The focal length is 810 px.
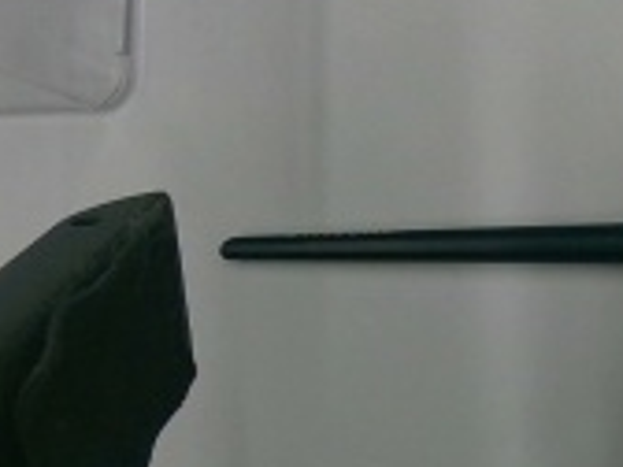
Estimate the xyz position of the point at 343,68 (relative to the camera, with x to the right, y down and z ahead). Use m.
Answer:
(0.007, -0.036, 0.177)

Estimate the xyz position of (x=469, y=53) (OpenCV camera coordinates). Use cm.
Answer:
(3.3, -3.8, 16.7)

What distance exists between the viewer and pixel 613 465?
150mm

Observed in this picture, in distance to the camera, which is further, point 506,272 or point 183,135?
point 183,135

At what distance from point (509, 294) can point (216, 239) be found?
67 mm

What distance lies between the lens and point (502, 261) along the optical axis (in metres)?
0.161

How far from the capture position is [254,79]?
0.606 ft

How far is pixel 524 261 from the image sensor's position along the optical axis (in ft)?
0.523

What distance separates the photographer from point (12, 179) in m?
0.206

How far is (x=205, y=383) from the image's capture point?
184 millimetres

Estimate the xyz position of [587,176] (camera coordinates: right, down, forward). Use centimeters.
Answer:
(5.6, -1.2, 15.6)

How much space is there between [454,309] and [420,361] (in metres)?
0.013

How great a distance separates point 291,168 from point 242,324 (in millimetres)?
36

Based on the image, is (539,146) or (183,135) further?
(183,135)

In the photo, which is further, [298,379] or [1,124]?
[1,124]

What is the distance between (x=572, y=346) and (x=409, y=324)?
0.112ft

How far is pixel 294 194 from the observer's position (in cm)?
17.9

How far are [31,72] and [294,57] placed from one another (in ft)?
0.209

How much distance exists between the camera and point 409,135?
0.171m

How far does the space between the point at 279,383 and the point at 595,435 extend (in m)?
0.068

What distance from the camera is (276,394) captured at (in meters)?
0.178
